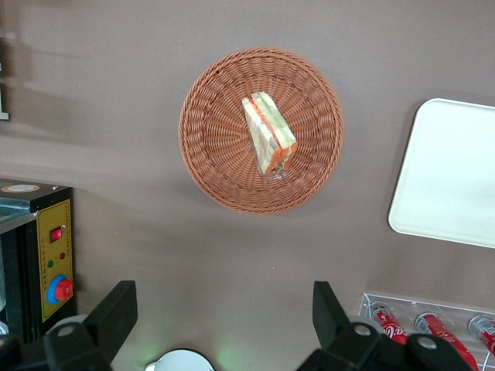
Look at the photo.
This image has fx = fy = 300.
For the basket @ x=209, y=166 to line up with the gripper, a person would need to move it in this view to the right.
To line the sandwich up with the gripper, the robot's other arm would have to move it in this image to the left.
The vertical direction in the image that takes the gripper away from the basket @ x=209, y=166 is down.
